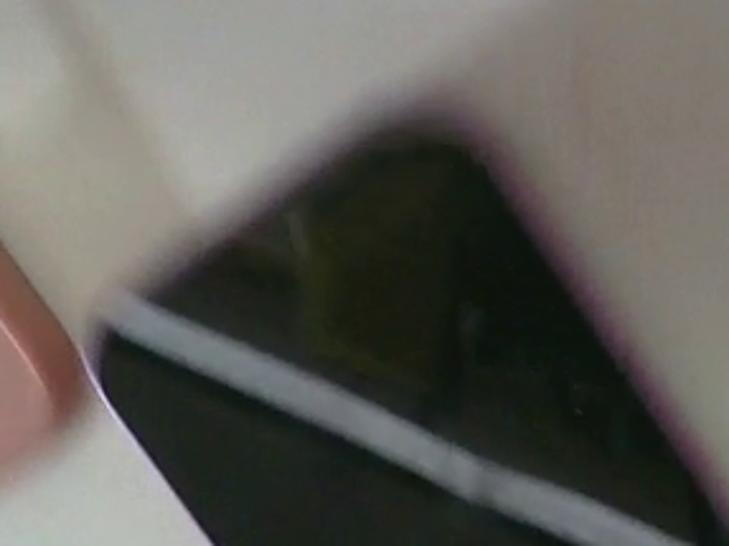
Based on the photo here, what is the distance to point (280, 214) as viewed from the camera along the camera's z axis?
5.47 inches

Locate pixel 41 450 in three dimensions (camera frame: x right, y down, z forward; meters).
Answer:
(-0.054, 0.030, 0.166)

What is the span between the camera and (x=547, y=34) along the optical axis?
0.132 m

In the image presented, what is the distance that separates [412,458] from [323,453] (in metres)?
0.013

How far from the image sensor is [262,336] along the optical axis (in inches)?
5.61

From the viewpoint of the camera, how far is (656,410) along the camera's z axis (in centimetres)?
13.7

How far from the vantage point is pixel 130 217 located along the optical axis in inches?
6.06

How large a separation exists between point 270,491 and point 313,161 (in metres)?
0.049

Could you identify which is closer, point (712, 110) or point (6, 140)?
point (712, 110)

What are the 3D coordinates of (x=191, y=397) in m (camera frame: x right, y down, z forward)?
(-0.025, 0.018, 0.148)

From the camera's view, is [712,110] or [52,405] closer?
[712,110]

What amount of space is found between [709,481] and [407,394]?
44mm

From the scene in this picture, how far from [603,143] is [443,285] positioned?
0.094ft

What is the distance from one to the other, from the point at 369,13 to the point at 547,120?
28 mm

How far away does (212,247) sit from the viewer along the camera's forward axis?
0.476ft

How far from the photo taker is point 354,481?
14.4cm

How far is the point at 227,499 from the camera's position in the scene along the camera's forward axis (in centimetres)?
15.3

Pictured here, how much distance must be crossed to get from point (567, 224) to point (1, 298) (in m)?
0.089

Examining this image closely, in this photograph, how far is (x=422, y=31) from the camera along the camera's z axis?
0.136m

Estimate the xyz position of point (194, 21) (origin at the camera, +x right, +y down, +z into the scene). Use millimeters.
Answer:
(-24, -36, 144)
